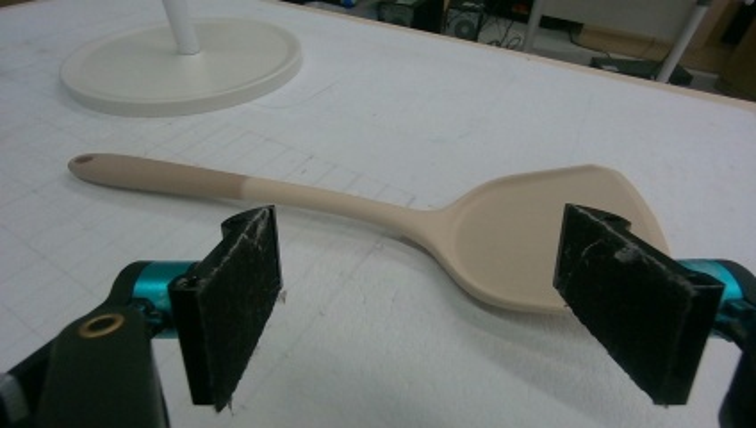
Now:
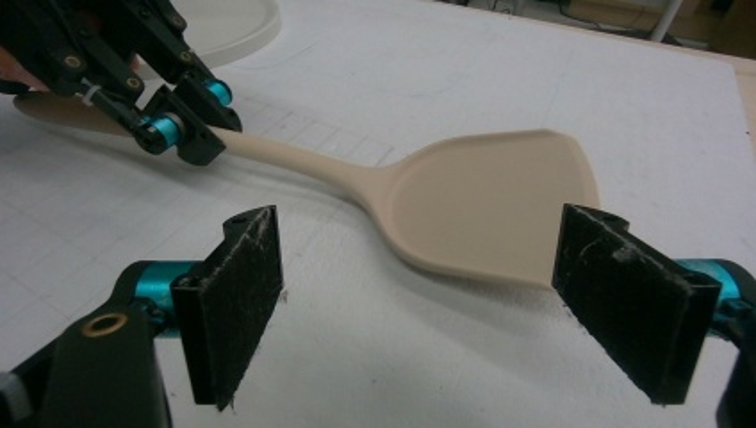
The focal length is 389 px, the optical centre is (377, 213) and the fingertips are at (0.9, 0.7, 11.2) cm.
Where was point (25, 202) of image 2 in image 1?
[48, 247]
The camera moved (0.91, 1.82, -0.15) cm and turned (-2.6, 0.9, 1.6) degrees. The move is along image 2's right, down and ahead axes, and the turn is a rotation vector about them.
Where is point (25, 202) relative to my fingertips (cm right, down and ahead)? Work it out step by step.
Same point in image 1: (48, 247)
Lens distortion: small
With the camera's turn undone = (48, 247) rotated by (2.6, -0.9, -1.6) degrees = (39, 239)
Disparity in y = 239 − 202 = 37 px
Pixels from centre = 239 − 213 = 26 px
Depth = (focal length × move down − pixels from centre × move ahead) / disparity = (389 × 1.82 − 26 × (-0.15)) / 37 = (707.98 − (-3.9)) / 37 = 711.88 / 37 = 19.2 cm
Right of the camera ≈ -17.6 cm
Down from the camera ≈ -0.5 cm
From the fingertips = (right, down, depth) − fingertips = (-17.6, -0.5, 19.2) − (0.9, 0.7, 11.2) = (-18.5, -1.2, 8.0) cm
Between the fingers? no
